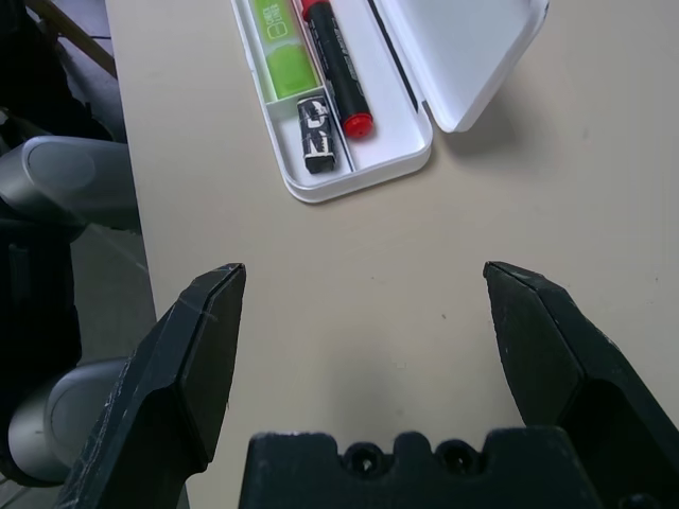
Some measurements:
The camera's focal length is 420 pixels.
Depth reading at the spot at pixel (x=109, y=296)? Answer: Approx. 109.8 cm.
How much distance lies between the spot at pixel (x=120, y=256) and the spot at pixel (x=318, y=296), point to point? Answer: Approx. 108.3 cm.
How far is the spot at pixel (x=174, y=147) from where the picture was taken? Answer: Approx. 25.9 cm.
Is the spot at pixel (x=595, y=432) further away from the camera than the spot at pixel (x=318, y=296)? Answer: No.
